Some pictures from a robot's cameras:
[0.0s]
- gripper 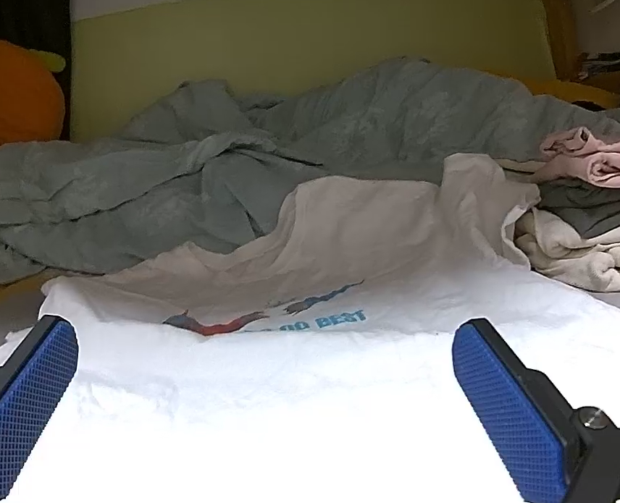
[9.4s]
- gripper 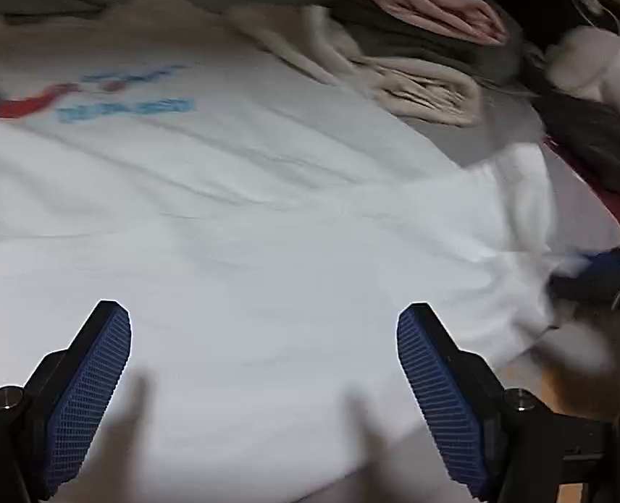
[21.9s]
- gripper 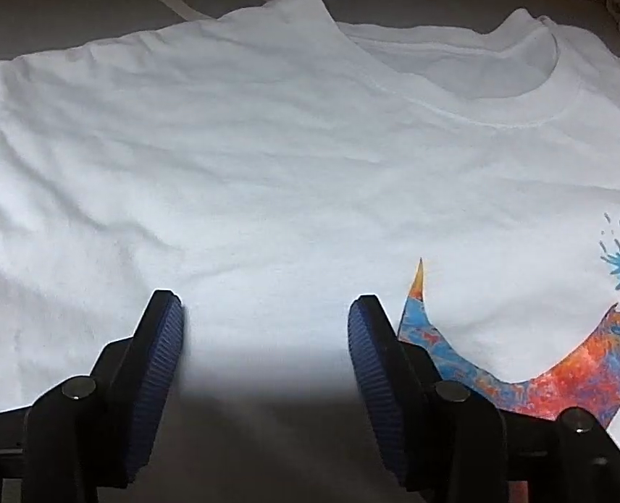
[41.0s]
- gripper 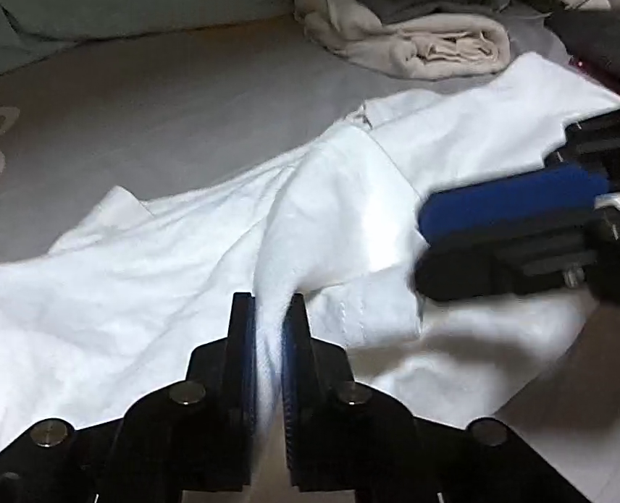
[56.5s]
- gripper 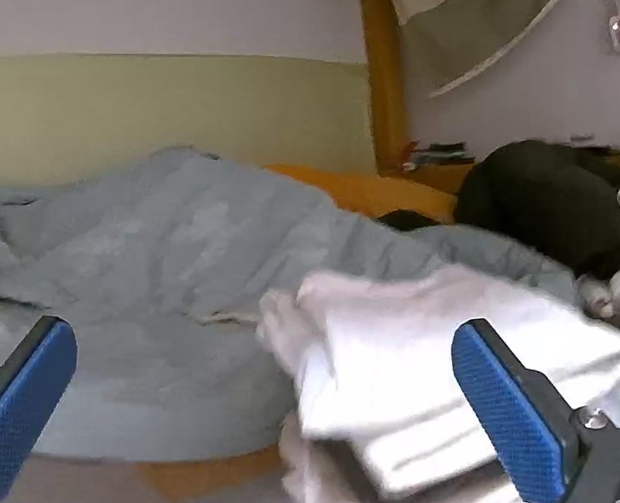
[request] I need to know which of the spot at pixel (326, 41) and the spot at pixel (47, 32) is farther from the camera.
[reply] spot at pixel (326, 41)
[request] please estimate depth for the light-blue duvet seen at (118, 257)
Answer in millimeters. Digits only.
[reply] 625
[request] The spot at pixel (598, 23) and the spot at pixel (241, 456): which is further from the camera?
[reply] spot at pixel (598, 23)
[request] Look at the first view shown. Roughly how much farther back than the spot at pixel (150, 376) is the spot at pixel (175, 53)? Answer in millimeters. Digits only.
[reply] 699
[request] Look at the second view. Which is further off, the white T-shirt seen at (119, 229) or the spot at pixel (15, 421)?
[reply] white T-shirt seen at (119, 229)
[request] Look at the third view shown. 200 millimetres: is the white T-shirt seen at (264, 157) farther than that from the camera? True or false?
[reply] false
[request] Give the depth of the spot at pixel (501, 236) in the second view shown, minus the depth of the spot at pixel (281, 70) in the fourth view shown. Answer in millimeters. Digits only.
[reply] -97
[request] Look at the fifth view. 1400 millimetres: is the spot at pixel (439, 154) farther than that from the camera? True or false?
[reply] false
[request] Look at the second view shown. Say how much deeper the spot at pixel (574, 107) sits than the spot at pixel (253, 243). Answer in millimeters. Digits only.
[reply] 276
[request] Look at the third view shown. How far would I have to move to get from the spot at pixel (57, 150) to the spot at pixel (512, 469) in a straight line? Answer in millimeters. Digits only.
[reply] 159
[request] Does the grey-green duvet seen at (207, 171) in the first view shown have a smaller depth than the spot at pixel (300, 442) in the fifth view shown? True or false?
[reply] false
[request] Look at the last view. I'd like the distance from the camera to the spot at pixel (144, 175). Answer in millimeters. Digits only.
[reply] 739
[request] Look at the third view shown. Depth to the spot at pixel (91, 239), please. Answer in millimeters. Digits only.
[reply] 117
